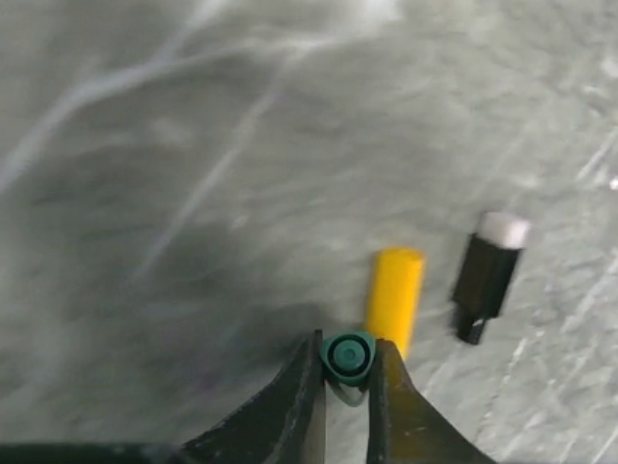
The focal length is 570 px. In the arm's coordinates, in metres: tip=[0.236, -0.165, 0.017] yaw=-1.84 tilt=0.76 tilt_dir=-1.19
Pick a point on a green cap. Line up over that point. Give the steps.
Green cap: at (348, 352)
Spot straight below the gripper: (335, 335)
Offset right in the picture ~ -0.010 m (measured in the arm's xy plane; from this camera angle, the point appears right of the landing spot)
Offset up in the picture ~ 0.009 m (measured in the arm's xy plane; from this camera angle, the point appears below the landing spot)
Picture right, in the arm's axes = (cos(yaw), sin(yaw)) = (cos(-1.84), sin(-1.84)) = (-0.266, -0.964)
Picture up, in the arm's axes = (-sin(yaw), cos(yaw)) = (0.964, -0.266)
Move = offset right * picture right + offset up * picture up = -0.010 * (-0.266, -0.964) + 0.009 * (0.964, -0.266) = (0.011, 0.007) m
Target = tip + move = (0.236, -0.165) + (0.011, 0.007) = (0.247, -0.158) m
Length of the move = sqrt(0.011**2 + 0.007**2) = 0.013 m
Lined up to begin with (within 0.02 m)? 0.013 < 0.02, so yes
